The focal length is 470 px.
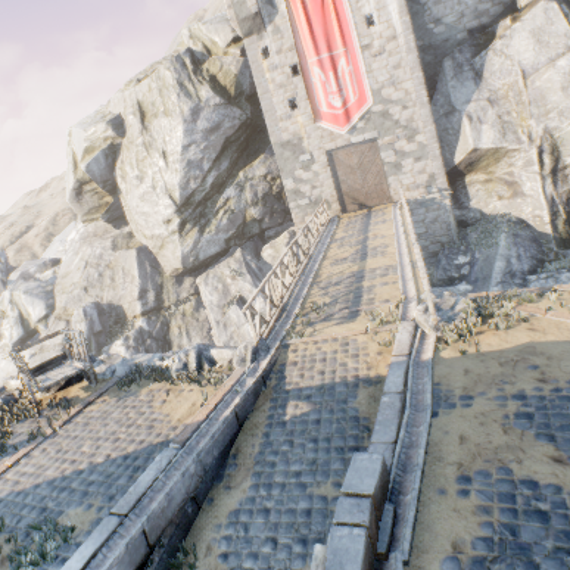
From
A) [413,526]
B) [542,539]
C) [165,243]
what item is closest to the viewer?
[542,539]

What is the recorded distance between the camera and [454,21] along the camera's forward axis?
27574 mm

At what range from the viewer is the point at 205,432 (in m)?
9.44

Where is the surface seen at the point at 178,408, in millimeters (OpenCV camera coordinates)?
(-2450, 2725, 10660)

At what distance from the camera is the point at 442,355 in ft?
33.8

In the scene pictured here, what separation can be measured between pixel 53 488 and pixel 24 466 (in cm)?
156

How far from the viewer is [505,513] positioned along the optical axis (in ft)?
20.9

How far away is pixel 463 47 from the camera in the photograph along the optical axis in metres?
27.9

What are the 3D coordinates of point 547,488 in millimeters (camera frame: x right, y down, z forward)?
(3098, 2413, 6606)

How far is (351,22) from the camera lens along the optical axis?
84.2ft

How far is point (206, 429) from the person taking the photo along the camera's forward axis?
9.52m

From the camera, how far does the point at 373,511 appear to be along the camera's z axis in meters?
6.17

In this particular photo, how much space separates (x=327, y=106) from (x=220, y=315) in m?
14.6

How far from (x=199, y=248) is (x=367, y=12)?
17.2 m

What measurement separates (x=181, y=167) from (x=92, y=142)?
10.0 m

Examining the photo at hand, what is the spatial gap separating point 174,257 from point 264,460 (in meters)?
24.2

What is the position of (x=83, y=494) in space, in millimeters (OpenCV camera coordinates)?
(-3665, 3713, 8424)

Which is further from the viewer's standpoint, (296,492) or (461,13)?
(461,13)

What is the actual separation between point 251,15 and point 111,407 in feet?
78.0

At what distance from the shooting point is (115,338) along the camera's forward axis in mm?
31236

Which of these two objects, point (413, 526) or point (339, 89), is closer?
point (413, 526)

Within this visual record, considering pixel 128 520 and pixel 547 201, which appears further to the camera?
pixel 547 201

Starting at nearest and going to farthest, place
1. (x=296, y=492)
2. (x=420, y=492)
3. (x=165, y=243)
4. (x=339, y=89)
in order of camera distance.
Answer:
1. (x=420, y=492)
2. (x=296, y=492)
3. (x=339, y=89)
4. (x=165, y=243)
